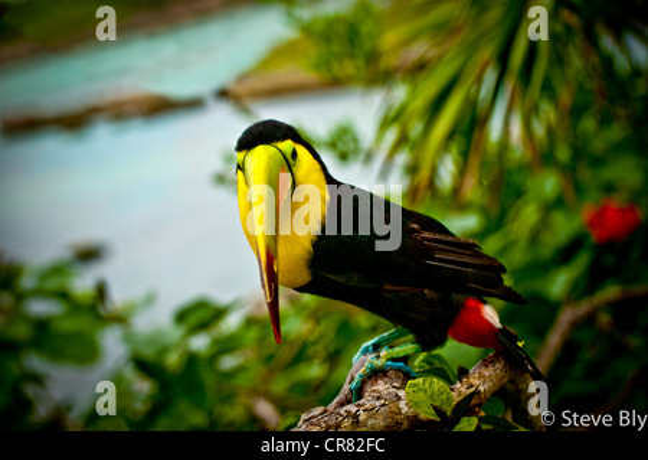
(1) What's the camera's distance to pixel (383, 348)?
Solution: 62.1cm
(2) Camera-to-toucan seen at (354, 255) range?
Solution: 53.5cm
(3) Can you measure the toucan seen at (354, 255) to pixel (245, 155)?
Solution: 11.9cm
(4) Camera-to-pixel (245, 155) range?
Solution: 48.1cm
(5) Let me know whether pixel (406, 284) is farther from the camera than 100cm.
Solution: No
(6) Estimate the distance from the camera to pixel (185, 59).
Solution: 77.3cm
(7) Report the point-to-point distance between pixel (383, 348) and pixel (406, 284).
Solution: 9.8cm
